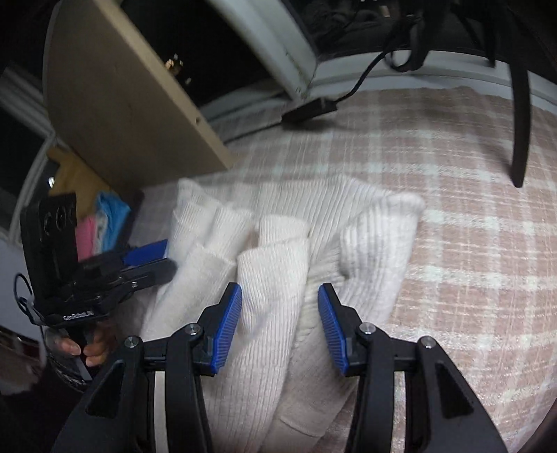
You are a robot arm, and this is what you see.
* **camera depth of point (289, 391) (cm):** 11
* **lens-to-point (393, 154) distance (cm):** 17
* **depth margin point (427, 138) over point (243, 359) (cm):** 5
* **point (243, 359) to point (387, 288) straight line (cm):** 9
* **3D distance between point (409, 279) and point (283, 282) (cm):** 9
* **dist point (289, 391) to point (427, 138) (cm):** 24
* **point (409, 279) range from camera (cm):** 13
